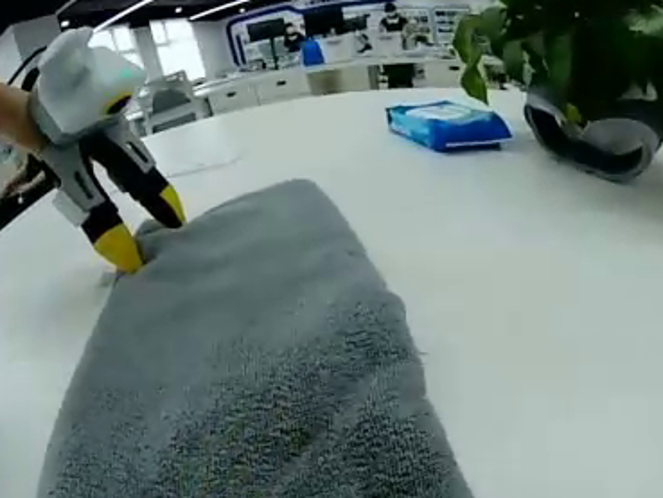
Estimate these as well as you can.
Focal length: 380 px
Comparing the spot at <117, 385> with the spot at <137, 455>, the object at greater depth is the spot at <117, 385>.
The spot at <451, 205> sits 308 millimetres from the camera.
The z-distance from the camera to the spot at <629, 302> is 180 millimetres.
Of the spot at <512, 123> and the spot at <176, 482>, the camera is closer to the spot at <176, 482>.
Going straight from the spot at <512, 123> to the spot at <451, 205> covers 377 millimetres.
The spot at <108, 290> lies at roughly 282 millimetres from the camera.
